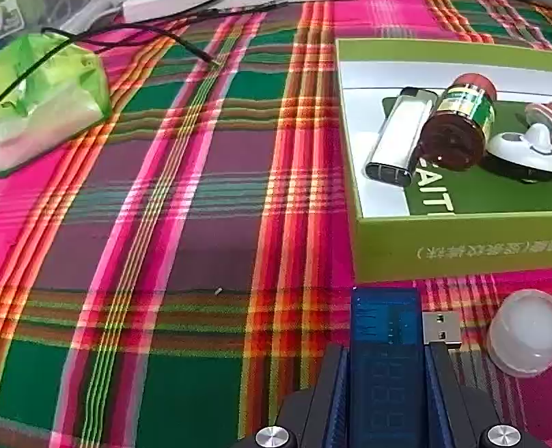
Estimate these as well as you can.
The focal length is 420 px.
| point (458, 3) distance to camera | 37.9 cm |
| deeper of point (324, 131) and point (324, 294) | point (324, 131) |
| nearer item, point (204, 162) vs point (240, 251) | point (240, 251) |
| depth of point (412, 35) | 29.4 cm |
